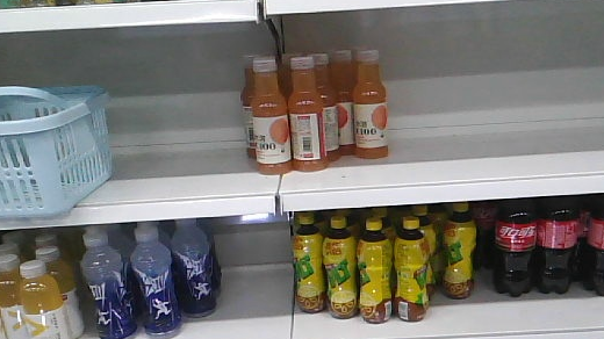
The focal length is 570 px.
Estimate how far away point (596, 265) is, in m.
1.15
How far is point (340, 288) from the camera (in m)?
1.11
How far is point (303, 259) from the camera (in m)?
1.12
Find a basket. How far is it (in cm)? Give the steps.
Pixel: (40, 146)
Opposite edges: (41, 88), (41, 217)
Apparent size = 217 - 88 = 129 px
Real size ≈ 18.9 cm
Depth = focal length * real size / apparent size = 570 * 18.9 / 129 = 83.5 cm
